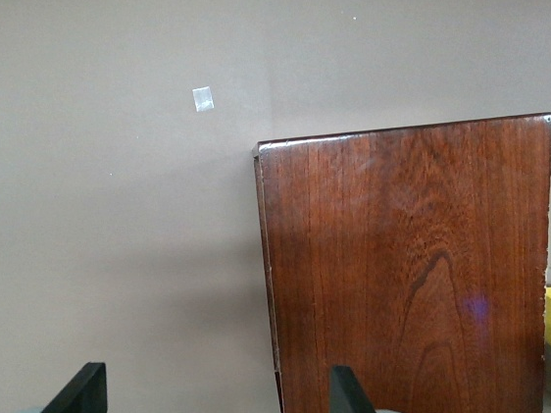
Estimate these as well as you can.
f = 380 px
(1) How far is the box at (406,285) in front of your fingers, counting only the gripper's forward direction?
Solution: Approx. 187 millimetres.
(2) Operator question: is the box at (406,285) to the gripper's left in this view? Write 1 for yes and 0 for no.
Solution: 0
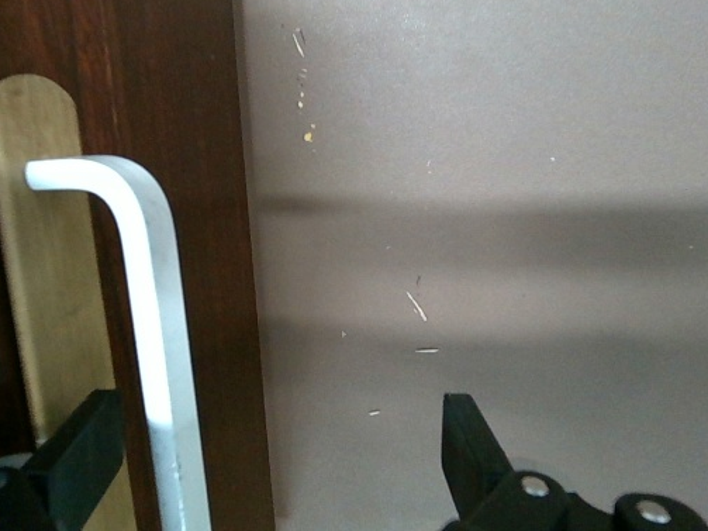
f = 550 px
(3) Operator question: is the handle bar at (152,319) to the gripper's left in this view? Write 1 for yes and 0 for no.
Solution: 1
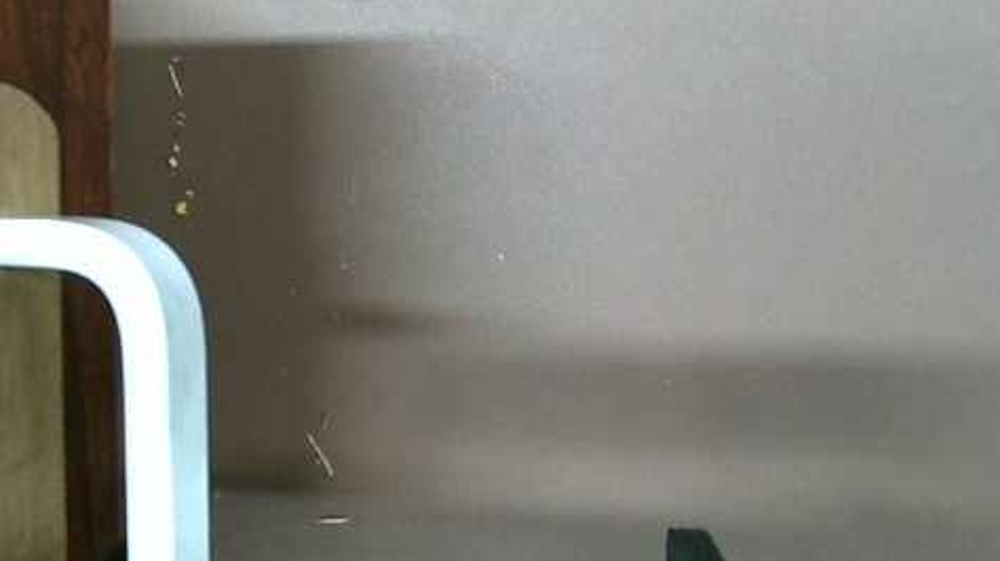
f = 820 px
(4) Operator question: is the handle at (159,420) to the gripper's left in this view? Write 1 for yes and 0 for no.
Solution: 1
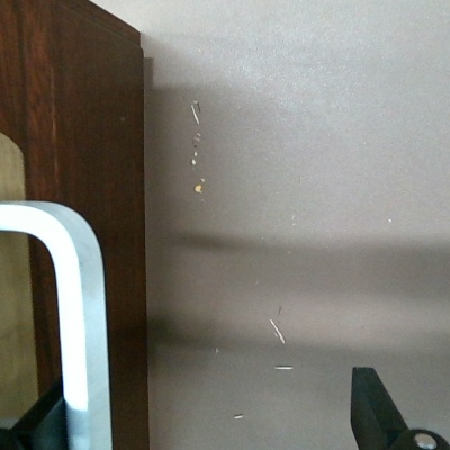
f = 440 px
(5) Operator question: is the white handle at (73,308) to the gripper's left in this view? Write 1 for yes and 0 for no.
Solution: 1
